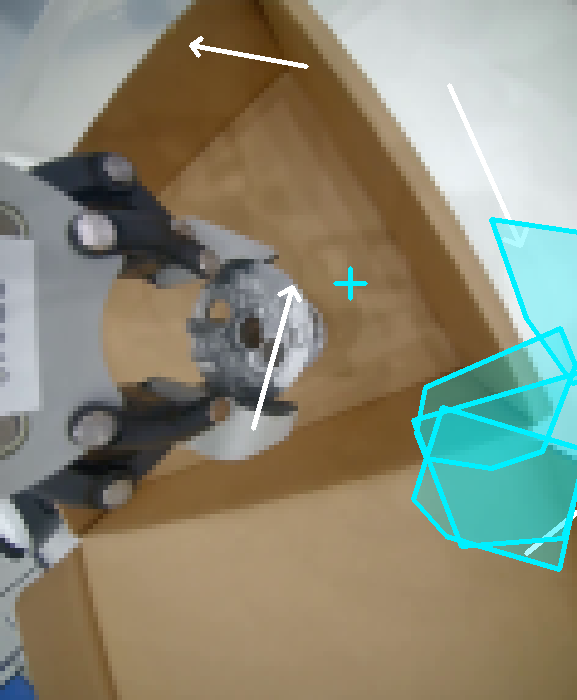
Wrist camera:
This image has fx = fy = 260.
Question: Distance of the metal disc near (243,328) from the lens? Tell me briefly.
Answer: The z-distance from the camera to the metal disc near (243,328) is 4.5 inches.

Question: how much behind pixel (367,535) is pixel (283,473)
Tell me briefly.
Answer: The depth of pixel (283,473) exceeds that of pixel (367,535) by 1.5 inches.

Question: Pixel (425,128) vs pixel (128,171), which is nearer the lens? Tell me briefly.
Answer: Between pixel (425,128) and pixel (128,171), the one more in the foreground is pixel (128,171).

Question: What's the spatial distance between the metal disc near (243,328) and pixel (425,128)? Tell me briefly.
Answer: The Euclidean distance from the metal disc near (243,328) to pixel (425,128) measures 6.0 inches.

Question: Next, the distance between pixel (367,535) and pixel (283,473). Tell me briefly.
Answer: The distance from pixel (367,535) to pixel (283,473) is 2.1 inches.

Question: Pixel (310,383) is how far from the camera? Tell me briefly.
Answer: Looking through the camera, pixel (310,383) is about 7.2 inches away.

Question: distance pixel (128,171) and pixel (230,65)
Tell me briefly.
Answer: From pixel (128,171) to pixel (230,65) it is 5.1 inches.

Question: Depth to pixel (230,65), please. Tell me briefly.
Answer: Pixel (230,65) sits 5.6 inches from the camera.

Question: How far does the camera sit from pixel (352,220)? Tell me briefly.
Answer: The z-distance from the camera to pixel (352,220) is 6.3 inches.

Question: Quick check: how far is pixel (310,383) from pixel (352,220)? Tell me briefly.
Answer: A straight line from pixel (310,383) to pixel (352,220) would be 4.2 inches long.

